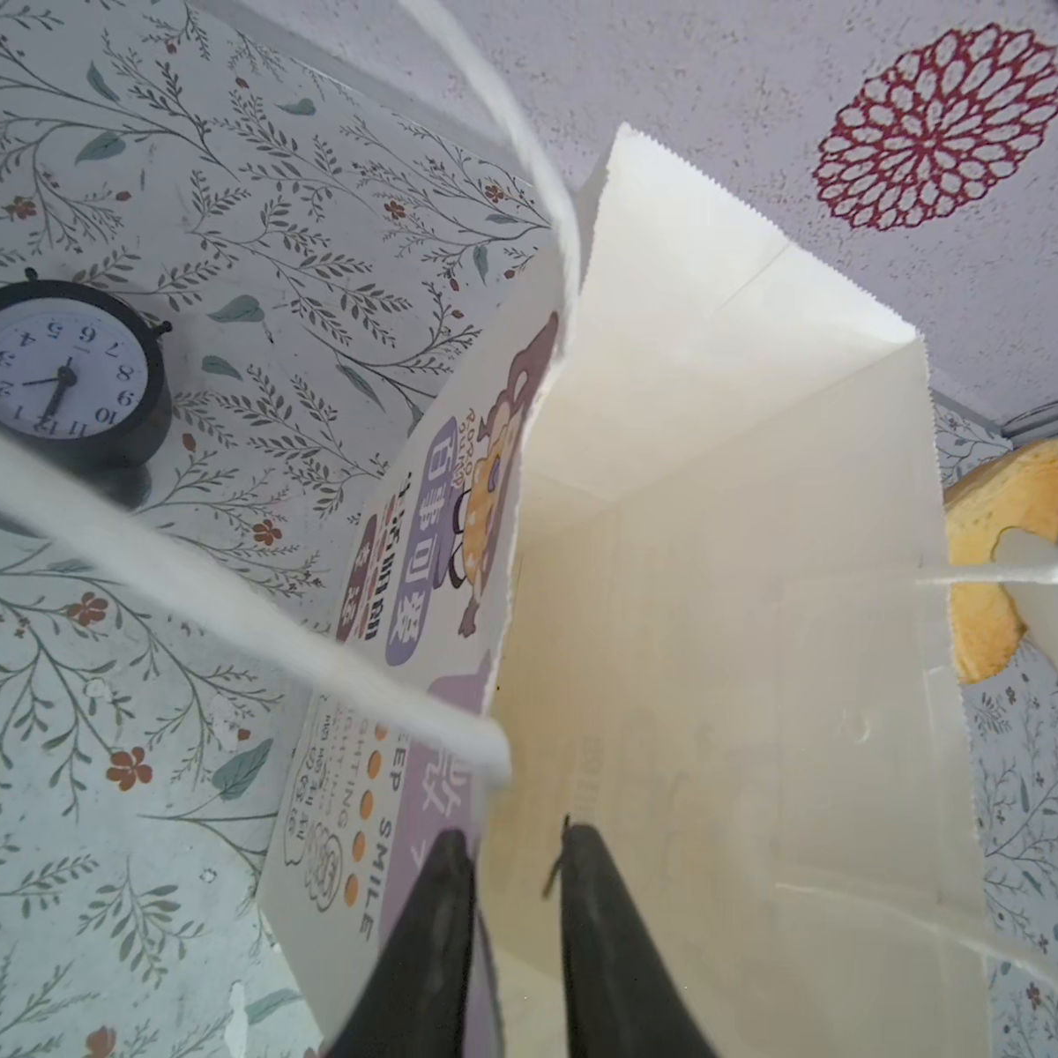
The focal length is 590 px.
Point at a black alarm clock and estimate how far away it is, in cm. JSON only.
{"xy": [54, 354], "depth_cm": 28.9}
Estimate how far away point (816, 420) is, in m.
0.195
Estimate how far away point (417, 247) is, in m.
0.438
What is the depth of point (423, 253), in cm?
43.9
